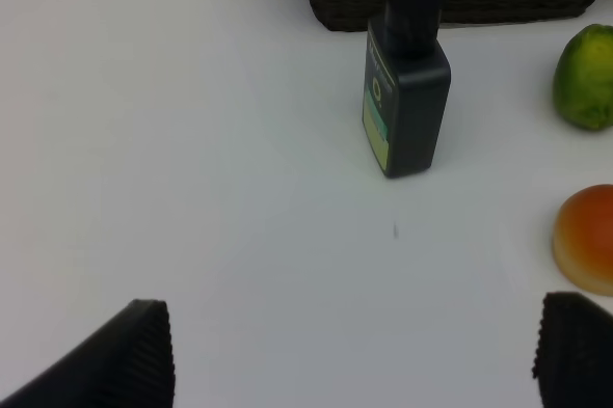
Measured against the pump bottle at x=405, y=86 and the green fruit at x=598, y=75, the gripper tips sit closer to the pump bottle.
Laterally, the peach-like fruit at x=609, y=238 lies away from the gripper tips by 148 millimeters right.
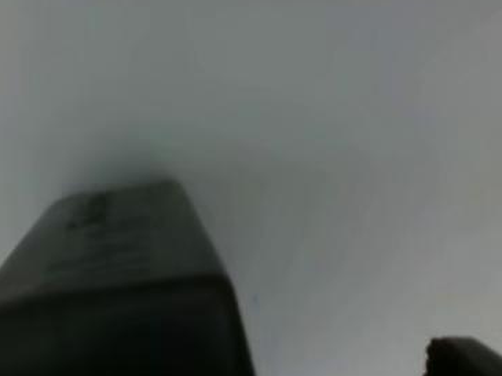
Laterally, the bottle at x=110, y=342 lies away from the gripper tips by 9 millimeters left.
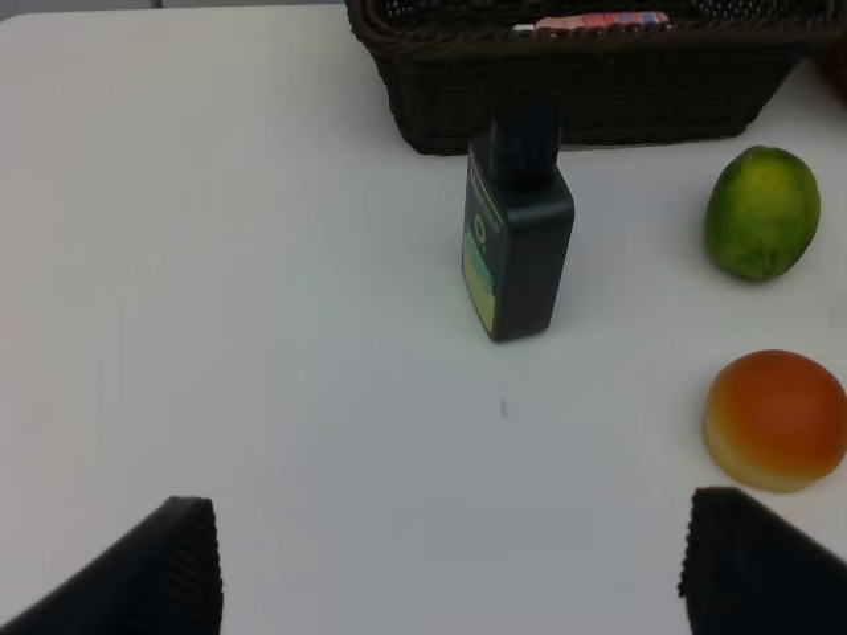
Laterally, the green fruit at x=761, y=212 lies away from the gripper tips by 173 millimeters right.
